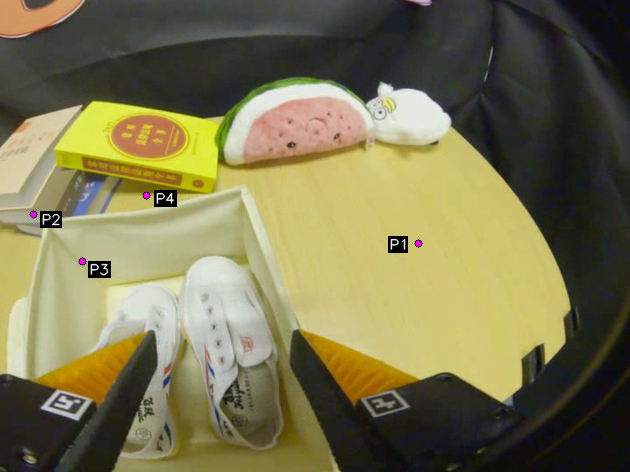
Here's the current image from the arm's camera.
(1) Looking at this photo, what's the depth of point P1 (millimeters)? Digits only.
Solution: 424
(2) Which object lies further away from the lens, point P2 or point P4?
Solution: point P4
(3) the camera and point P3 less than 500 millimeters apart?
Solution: yes
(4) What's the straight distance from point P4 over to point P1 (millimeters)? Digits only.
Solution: 438
